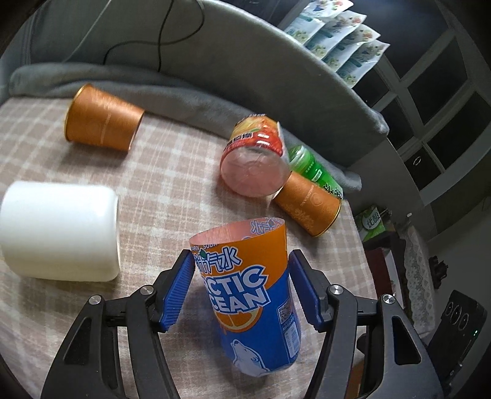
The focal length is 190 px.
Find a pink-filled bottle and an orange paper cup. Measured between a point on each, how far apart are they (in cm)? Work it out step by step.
Pink-filled bottle: at (254, 168), depth ≈ 21.4 cm
Orange paper cup: at (99, 119), depth ≈ 13.7 cm
Gap in the image plane ≈ 16.5 cm
Depth gap = 21.4 − 13.7 = 7.7 cm
Distance = √(gap in the image plane² + depth gap²) = √(16.5² + 7.7²) = 18.2 cm
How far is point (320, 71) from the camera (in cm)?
24.0
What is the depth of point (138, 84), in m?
0.211
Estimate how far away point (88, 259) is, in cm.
8.3
